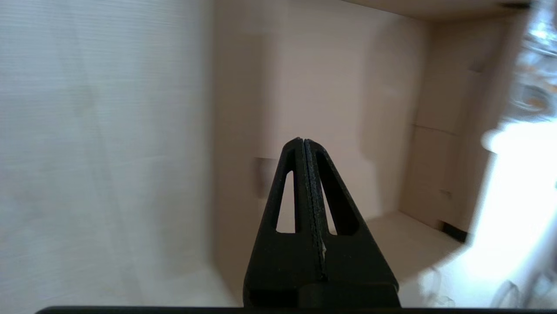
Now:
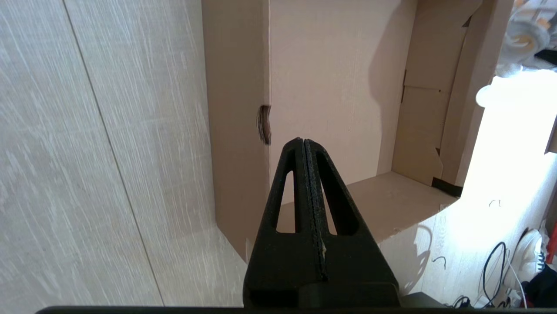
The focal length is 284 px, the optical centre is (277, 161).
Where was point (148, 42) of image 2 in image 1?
[153, 81]
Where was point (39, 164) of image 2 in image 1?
[31, 202]
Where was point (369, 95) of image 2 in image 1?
[375, 135]
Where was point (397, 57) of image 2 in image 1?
[404, 98]
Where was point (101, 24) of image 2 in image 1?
[107, 63]
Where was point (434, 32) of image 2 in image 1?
[442, 75]
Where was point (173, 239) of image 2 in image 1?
[166, 280]
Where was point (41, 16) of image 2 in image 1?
[47, 55]
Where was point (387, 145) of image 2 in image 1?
[393, 185]
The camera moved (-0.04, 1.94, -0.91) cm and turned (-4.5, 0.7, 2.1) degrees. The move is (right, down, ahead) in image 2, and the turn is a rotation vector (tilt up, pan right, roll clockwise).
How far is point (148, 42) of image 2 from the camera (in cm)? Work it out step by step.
Match in image 1: (153, 81)
Lens distortion: small
Without the rotation = (153, 81) rotated by (4.5, -0.7, -2.1) degrees = (142, 61)
Parallax in y = 61 - 42 = 19 px
Pixels from centre = 61 - 161 = -100 px
Depth = (focal length * move down - pixels from centre * move ahead) / parallax = (284 * 1.94 - (-100) * (-0.91)) / 19 = (550.96 - 91) / 19 = 459.96 / 19 = 24.2 cm
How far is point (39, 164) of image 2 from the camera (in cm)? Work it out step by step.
Match in image 1: (31, 202)
Lens distortion: small
Without the rotation = (31, 202) rotated by (4.5, -0.7, -2.1) degrees = (29, 189)
Parallax in y = 189 - 164 = 25 px
Pixels from centre = 189 - 161 = 28 px
Depth = (focal length * move down - pixels from centre * move ahead) / parallax = (284 * 1.94 - 28 * (-0.91)) / 25 = (550.96 - (-25.48)) / 25 = 576.44 / 25 = 23.1 cm
